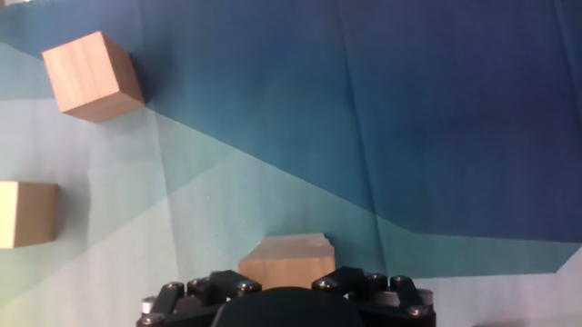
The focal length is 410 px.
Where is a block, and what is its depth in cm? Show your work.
Position in the image: (89, 67)
Endpoints: (80, 39), (106, 119)
Span in the image = sqrt((106 - 80)^2 + (119 - 39)^2) = 84 px
True span ≈ 8.1 cm
Depth = focal length * true span / span in the image = 410 * 8.1 / 84 = 39.5 cm
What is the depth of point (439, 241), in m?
0.41
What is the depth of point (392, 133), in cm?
41.9
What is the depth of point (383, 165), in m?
0.42
